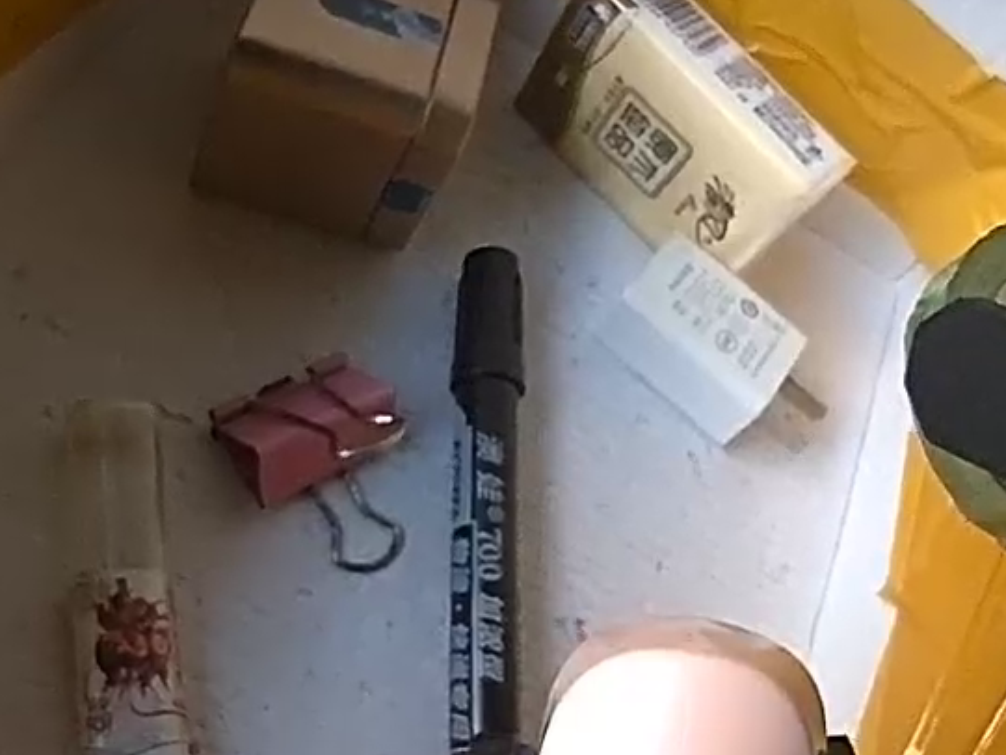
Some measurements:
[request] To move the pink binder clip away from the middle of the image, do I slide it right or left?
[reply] left
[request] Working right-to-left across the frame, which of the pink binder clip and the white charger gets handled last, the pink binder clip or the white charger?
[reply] the pink binder clip
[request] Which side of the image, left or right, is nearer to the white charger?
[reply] right
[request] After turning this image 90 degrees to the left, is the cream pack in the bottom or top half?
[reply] top
